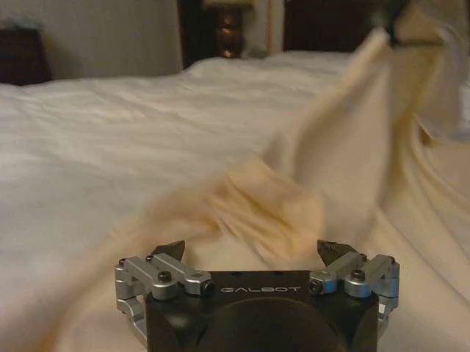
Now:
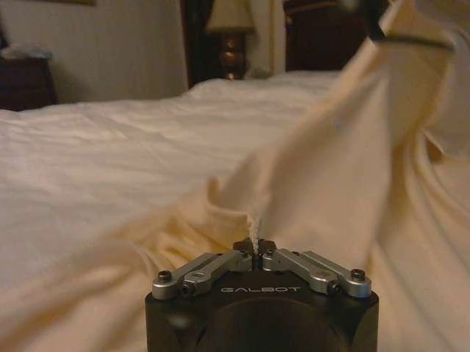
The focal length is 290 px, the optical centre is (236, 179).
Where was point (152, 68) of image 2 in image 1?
[146, 43]
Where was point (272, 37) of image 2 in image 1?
[270, 15]
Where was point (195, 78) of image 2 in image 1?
[189, 54]
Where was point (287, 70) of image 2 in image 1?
[284, 49]
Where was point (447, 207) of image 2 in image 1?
[433, 181]
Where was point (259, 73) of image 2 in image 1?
[256, 52]
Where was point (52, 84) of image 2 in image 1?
[45, 58]
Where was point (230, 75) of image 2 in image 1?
[226, 52]
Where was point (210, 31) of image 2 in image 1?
[207, 6]
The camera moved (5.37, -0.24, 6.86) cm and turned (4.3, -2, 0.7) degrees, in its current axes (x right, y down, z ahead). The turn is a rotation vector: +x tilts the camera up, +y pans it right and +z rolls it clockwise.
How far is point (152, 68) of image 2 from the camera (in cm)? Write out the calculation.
In image 1: (146, 43)
Lens distortion: small
Corrected for the turn = (146, 43) rotated by (-4.3, 2, -0.7) degrees = (158, 71)
Parallax in x = 158 − 152 = 6 px, too small to triangulate
Depth ≈ 351.3 cm
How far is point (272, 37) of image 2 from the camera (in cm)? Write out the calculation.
In image 1: (270, 15)
Lens distortion: small
Corrected for the turn = (270, 15) rotated by (-4.3, 2, -0.7) degrees = (277, 42)
Parallax in x = 277 − 272 = 5 px, too small to triangulate
Depth ≈ 246.5 cm
